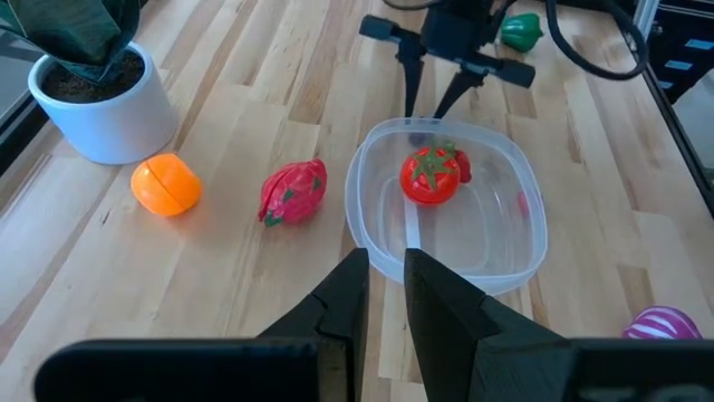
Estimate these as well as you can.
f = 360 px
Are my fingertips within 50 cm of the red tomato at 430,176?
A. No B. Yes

B

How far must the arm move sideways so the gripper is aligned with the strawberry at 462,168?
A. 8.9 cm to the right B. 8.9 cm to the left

A

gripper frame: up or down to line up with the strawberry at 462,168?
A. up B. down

B

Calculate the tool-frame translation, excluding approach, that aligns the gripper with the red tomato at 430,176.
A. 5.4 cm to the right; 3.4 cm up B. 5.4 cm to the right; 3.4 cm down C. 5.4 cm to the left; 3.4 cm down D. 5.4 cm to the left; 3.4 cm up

B

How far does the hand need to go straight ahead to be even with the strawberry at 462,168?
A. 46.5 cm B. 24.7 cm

B

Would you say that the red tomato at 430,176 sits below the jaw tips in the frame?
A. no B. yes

A

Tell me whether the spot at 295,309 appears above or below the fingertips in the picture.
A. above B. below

B

